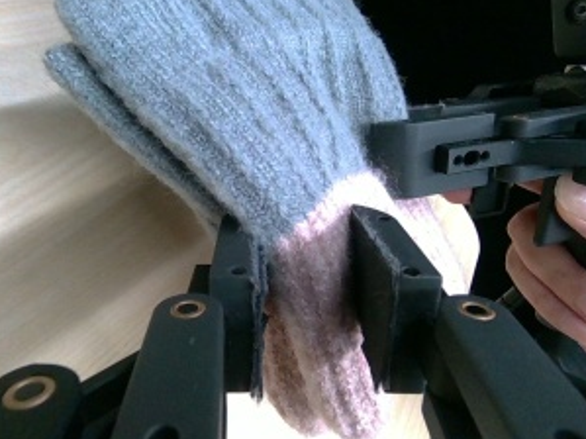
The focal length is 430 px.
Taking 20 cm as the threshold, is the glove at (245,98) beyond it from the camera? No.
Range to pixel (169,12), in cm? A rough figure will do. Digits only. 10
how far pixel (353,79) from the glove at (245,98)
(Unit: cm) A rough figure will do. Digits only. 4
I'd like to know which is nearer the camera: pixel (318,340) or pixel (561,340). pixel (318,340)
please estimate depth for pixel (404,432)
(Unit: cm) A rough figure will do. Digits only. 23
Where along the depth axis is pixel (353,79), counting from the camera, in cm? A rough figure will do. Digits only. 13
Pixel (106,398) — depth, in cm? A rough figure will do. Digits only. 6
